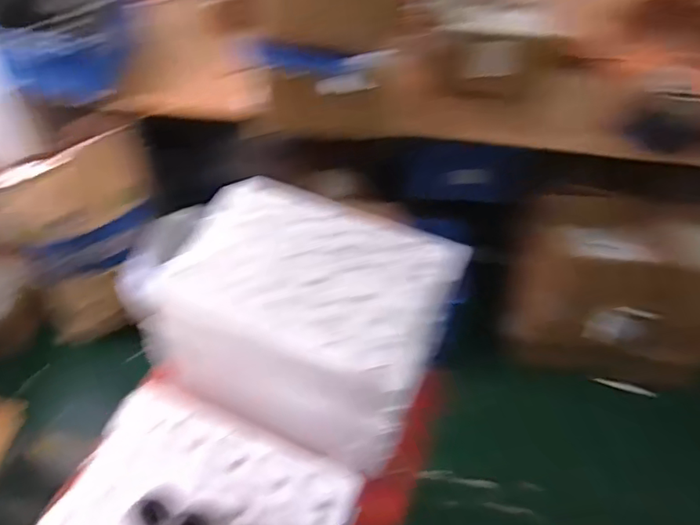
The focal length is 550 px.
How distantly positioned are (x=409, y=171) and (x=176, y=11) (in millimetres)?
821

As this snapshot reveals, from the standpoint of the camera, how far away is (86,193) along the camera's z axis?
1509 mm

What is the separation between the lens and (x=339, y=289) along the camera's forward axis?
806 mm

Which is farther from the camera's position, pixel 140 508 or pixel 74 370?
pixel 74 370

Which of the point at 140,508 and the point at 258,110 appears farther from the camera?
the point at 258,110

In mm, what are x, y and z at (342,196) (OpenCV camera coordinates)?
(-29, -236, 2026)

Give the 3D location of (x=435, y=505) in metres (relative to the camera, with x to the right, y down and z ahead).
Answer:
(0.233, 0.665, 1.454)

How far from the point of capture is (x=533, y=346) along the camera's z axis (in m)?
1.965

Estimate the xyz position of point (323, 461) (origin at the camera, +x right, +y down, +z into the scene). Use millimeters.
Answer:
(-39, 297, 787)

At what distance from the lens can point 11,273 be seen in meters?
1.671

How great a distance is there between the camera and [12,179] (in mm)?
1390

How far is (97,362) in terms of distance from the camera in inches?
67.08

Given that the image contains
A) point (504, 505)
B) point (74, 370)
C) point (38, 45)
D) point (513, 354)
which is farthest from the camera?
point (513, 354)

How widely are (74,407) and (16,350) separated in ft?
0.841

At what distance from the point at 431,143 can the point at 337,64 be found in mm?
532

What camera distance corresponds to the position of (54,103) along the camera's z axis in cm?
145.0

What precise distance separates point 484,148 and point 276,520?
126.2 centimetres

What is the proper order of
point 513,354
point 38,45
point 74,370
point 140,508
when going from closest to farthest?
point 140,508 → point 38,45 → point 74,370 → point 513,354

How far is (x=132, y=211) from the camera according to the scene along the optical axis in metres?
1.636

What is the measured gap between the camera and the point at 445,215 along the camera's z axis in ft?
6.073

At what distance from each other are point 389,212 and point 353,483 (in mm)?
1251

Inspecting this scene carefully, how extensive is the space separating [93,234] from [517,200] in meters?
1.269

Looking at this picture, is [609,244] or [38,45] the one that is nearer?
[38,45]
